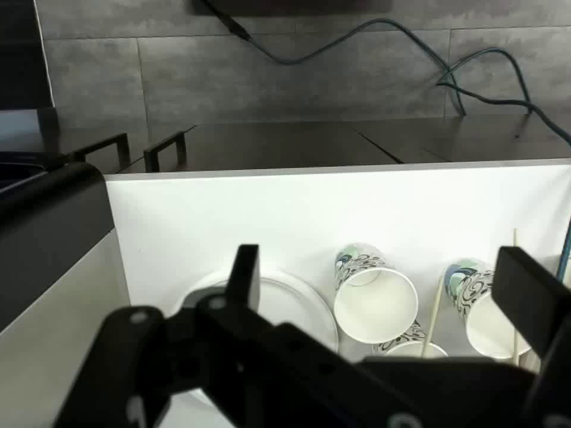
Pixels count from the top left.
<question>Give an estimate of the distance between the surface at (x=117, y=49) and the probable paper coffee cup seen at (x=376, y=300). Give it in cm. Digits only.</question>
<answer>113.4</answer>
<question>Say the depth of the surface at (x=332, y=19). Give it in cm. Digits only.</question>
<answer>126.0</answer>
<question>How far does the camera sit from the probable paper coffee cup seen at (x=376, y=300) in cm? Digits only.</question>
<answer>52.3</answer>
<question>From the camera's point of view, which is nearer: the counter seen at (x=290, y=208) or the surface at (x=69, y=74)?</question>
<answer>counter seen at (x=290, y=208)</answer>
